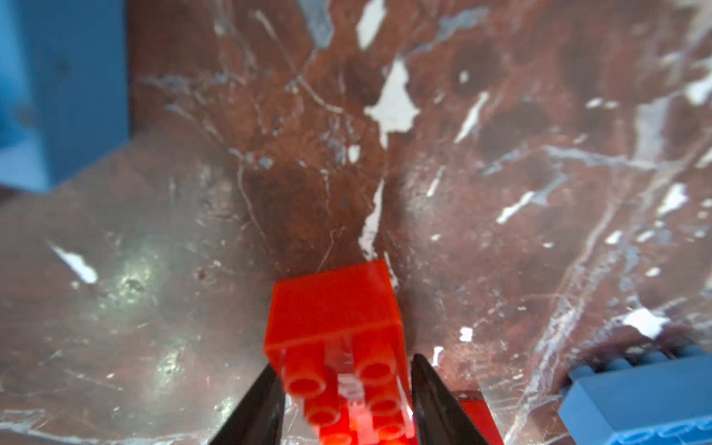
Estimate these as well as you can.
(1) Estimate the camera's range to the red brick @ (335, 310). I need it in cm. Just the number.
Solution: 6.3
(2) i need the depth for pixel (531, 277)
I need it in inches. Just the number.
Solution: 3.4
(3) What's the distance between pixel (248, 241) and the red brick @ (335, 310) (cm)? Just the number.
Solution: 2.7
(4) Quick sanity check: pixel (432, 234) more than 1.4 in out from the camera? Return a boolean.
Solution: True
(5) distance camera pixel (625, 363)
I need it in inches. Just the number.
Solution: 4.8
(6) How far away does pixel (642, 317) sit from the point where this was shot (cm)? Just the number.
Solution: 10.6
